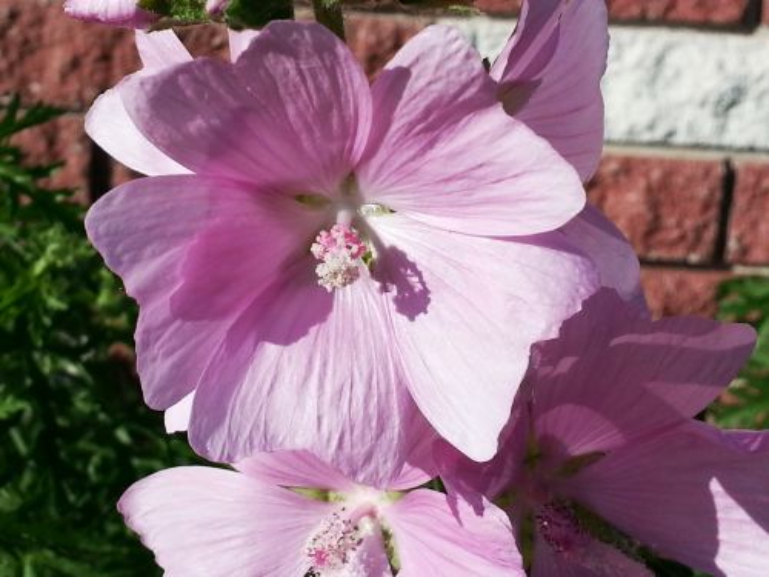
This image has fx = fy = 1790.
For the pink flower at pixel (382,299), the width is 6.1 cm.
The span of the flower petal at pixel (262,111) along its longest direction is 2.9 cm.
The flower petal at pixel (262,111) sits 21.8 cm from the camera.
distance from the flower petal at pixel (262,111) to the pink flower at pixel (382,299) is roughly 3.6 cm
Relative to the camera, the flower center at pixel (339,256) sits at a depth of 23.6 cm.
